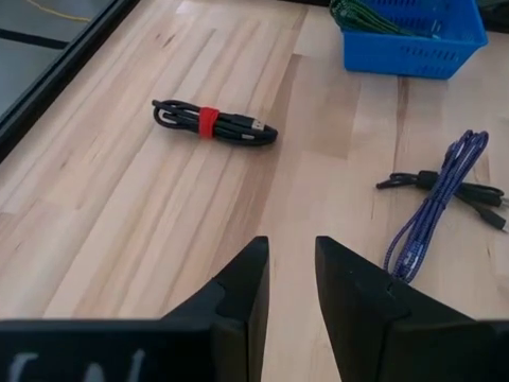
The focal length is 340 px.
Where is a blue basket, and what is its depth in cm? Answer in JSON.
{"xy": [379, 53], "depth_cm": 38.1}
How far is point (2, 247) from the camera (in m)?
0.295
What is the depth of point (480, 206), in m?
0.308
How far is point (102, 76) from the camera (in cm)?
41.3
